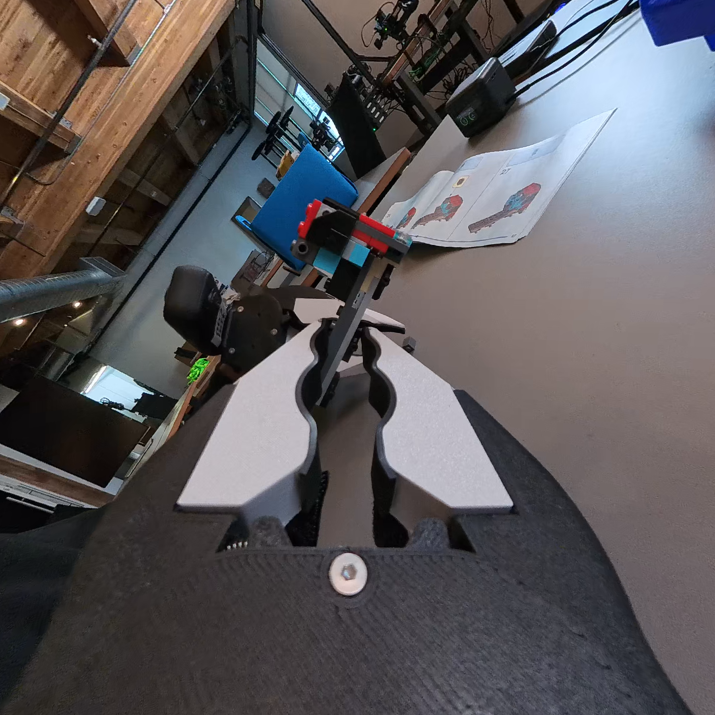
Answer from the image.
1. what is distance between point column 295, row 387 and point column 667, row 135
Use millimeters.
About 278mm.
2. Point column 386, row 475 is how far from the camera in millimeters?
About 71mm.
3. What's the range from the camera to point column 62, row 173 in millimeters?
About 3696mm.
4. Which is at a greater distance from the camera, point column 667, row 135 or point column 295, row 387?
Point column 667, row 135.
5. Depth to point column 63, row 579, please. Use millimeters.
About 244mm.
6. Quick one: point column 435, row 336 or point column 57, row 399, which is farther out from the camera?
Point column 57, row 399.
